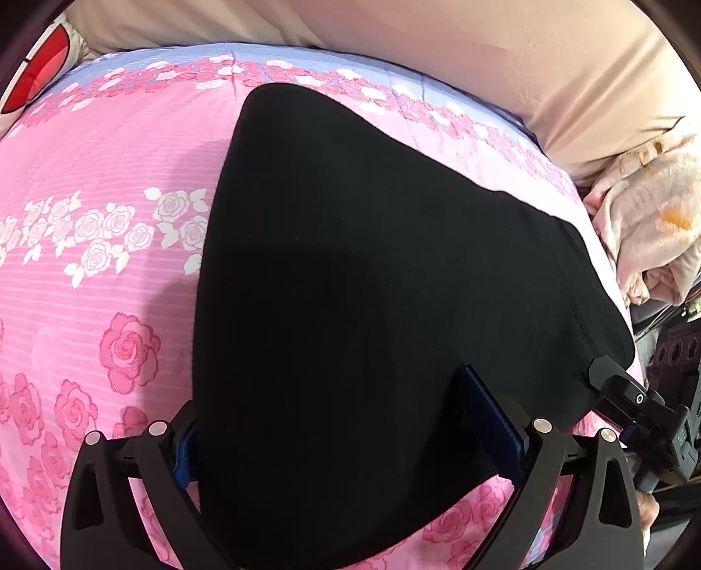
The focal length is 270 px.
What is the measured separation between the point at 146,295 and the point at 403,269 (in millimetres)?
126

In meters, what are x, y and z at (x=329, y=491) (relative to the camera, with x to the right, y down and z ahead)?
(-0.009, 0.069, 0.075)

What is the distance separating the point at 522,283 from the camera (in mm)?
168

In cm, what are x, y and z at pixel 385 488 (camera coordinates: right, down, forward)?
(1.2, 7.7, 8.7)

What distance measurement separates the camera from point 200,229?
12.8 cm

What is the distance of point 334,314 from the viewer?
0.317 feet

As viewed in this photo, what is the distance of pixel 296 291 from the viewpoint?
92mm

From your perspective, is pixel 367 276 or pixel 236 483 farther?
pixel 367 276

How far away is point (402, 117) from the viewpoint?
25.9cm

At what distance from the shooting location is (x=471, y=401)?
10.2cm

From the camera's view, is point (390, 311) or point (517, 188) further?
point (517, 188)

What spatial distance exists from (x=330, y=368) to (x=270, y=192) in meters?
0.070

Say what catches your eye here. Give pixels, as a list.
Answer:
- crumpled pale blanket (649, 228)
- pink rose-print bed sheet (97, 246)

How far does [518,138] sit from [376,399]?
572mm

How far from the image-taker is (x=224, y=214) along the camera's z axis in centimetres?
8.9

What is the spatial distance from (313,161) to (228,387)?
0.099m

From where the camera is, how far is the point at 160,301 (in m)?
0.106

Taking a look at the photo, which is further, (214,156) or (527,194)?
(527,194)
